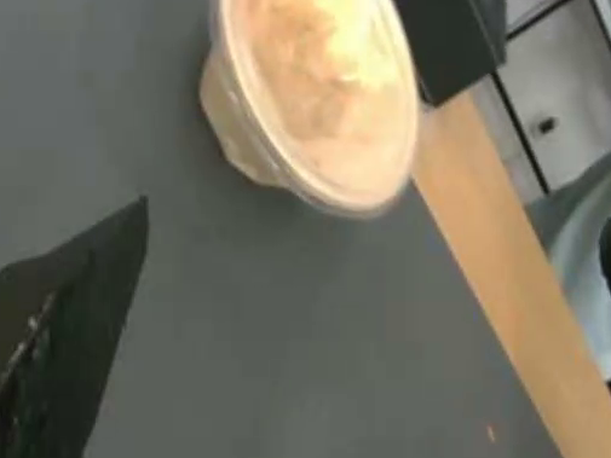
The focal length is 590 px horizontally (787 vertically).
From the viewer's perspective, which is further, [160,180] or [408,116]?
[408,116]

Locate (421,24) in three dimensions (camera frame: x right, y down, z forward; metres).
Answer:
(0.118, -0.156, 0.597)

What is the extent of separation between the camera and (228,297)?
32.3 cm

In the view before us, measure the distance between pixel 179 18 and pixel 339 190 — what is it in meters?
0.13

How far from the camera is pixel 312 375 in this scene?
1.186 feet

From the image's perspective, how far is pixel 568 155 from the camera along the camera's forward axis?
298.9cm

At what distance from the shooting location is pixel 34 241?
24.8cm

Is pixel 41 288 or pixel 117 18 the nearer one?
pixel 41 288

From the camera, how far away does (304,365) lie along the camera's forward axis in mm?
358

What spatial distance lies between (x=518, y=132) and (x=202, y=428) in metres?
2.93

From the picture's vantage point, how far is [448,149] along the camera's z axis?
65.3cm

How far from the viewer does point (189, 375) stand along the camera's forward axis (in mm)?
290

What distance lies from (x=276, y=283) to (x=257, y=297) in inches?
0.78

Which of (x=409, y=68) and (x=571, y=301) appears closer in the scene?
(x=409, y=68)

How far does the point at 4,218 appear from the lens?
240 mm

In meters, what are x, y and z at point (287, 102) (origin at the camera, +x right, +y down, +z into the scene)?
(-0.012, -0.062, 0.384)

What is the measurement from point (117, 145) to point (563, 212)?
1357 mm

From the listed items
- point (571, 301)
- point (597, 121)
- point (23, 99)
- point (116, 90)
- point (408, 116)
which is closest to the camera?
point (23, 99)

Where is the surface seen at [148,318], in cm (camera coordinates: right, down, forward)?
(-7.4, 3.2, 28.0)

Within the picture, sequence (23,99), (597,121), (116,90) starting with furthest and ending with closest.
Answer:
1. (597,121)
2. (116,90)
3. (23,99)

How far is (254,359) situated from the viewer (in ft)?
1.07

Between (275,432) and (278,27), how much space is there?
19.6 centimetres

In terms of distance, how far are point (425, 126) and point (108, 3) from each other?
0.38m
